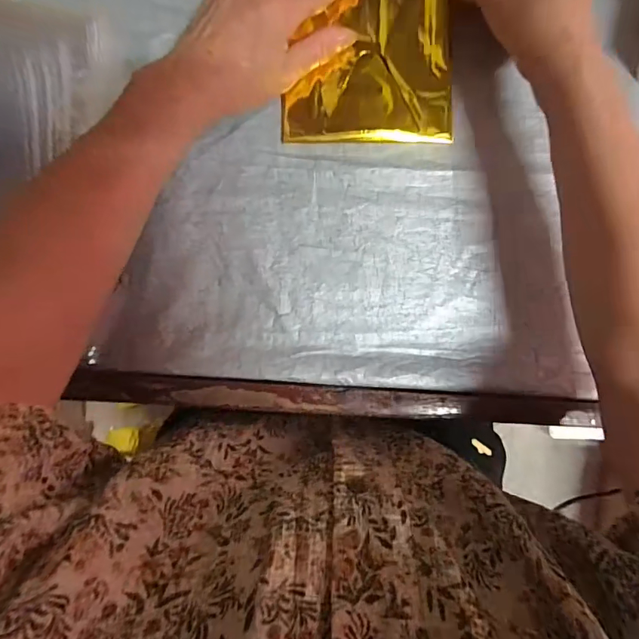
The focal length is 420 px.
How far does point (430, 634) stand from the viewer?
0.694 ft

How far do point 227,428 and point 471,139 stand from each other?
0.300 metres

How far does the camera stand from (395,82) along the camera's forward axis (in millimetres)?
322

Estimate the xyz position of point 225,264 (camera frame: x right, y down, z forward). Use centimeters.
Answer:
(-7.2, -4.5, 33.8)

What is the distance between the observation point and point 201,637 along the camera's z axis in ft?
0.672

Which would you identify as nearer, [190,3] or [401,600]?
[401,600]

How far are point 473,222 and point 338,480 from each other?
0.222 m

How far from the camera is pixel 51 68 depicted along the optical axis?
0.990 ft

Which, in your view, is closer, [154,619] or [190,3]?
[154,619]

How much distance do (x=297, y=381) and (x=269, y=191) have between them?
5.94 inches

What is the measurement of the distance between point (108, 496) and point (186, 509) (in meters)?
0.045

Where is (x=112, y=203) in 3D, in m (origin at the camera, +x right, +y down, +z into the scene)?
(-0.128, -0.074, 0.272)

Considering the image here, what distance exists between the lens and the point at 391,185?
0.334m

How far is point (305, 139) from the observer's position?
330mm

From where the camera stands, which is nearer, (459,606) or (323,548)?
(459,606)

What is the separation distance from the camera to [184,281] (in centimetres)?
33.7

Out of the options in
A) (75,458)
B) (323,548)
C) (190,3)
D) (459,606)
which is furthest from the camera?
(190,3)

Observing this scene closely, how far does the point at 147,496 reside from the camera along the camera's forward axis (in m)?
0.257

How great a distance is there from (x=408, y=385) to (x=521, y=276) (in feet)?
0.427

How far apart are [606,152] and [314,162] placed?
203mm

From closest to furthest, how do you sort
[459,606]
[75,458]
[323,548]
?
1. [459,606]
2. [323,548]
3. [75,458]

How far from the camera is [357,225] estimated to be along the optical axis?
0.337 metres

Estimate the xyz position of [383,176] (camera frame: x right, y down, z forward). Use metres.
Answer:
(0.053, -0.118, 0.333)
